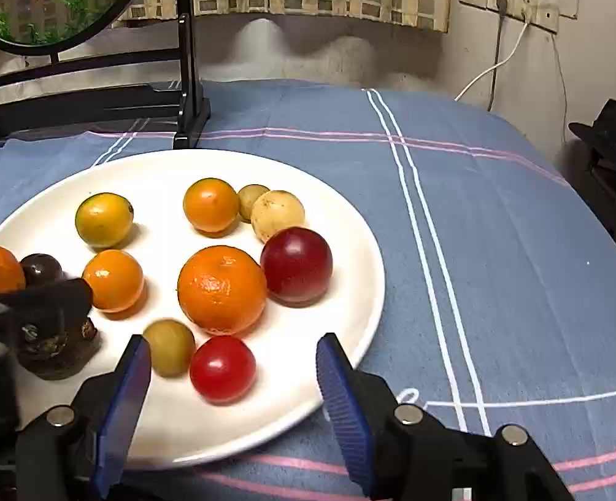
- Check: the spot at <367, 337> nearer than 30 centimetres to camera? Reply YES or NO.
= YES
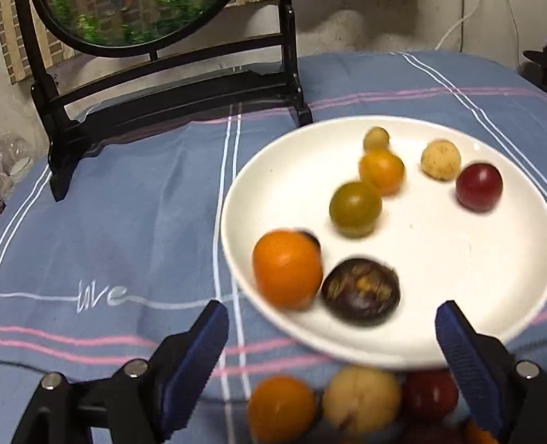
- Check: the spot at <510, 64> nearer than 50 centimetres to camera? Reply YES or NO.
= NO
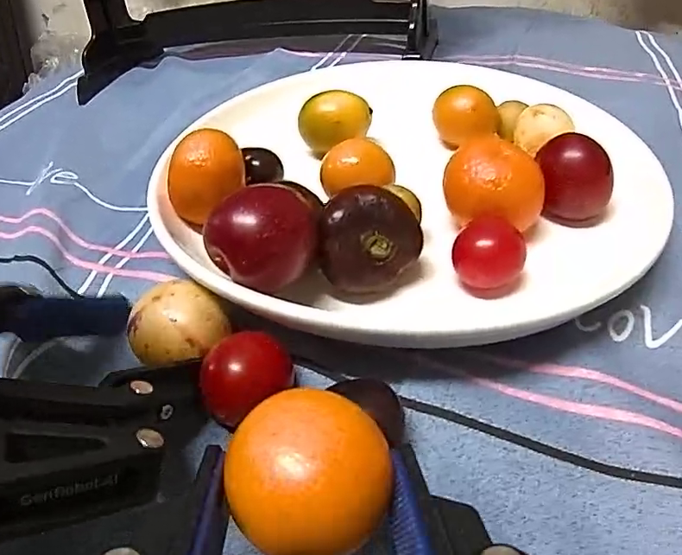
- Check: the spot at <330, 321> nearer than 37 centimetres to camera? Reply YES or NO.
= YES
